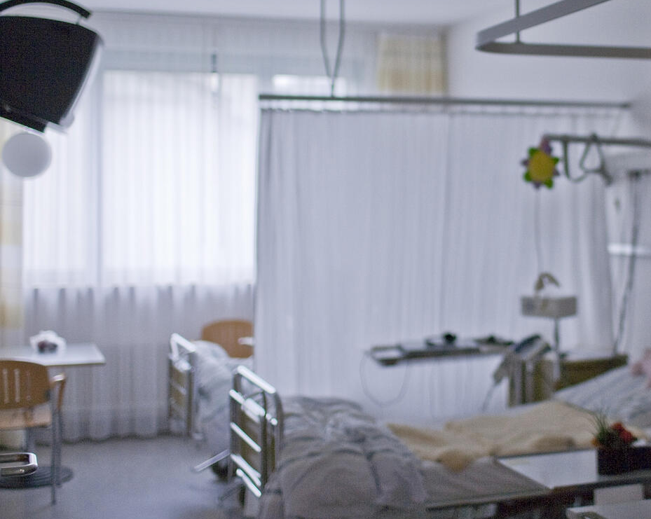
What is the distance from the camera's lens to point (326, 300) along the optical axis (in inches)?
147

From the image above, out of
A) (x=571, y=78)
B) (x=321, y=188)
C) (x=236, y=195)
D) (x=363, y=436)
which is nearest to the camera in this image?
(x=363, y=436)

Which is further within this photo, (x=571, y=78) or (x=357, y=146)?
(x=571, y=78)

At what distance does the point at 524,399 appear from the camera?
13.8ft

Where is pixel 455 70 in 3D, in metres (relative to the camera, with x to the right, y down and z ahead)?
(0.91, -1.33, 5.70)

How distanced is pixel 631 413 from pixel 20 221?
12.0ft

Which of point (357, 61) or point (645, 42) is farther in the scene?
point (357, 61)

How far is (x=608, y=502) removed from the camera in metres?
2.97

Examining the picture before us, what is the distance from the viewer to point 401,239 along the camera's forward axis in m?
3.85

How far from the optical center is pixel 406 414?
13.0 ft

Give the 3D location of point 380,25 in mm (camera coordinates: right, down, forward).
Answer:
(387, -1637, 5667)

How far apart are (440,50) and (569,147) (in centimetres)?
187

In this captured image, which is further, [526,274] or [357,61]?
[357,61]

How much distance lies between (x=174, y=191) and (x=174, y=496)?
6.87 feet

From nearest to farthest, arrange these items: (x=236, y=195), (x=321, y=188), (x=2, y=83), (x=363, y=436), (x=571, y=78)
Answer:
(x=2, y=83), (x=363, y=436), (x=321, y=188), (x=571, y=78), (x=236, y=195)

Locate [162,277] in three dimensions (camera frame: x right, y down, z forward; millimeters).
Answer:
(-1084, 116, 5396)

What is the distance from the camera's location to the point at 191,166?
17.7ft

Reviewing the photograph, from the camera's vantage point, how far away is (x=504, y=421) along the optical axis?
3.59 m

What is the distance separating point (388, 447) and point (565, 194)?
6.10 feet

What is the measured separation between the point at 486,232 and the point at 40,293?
9.52 ft

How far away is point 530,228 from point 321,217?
3.70 ft

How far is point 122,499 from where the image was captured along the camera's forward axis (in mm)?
4037

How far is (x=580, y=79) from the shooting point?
14.8 ft
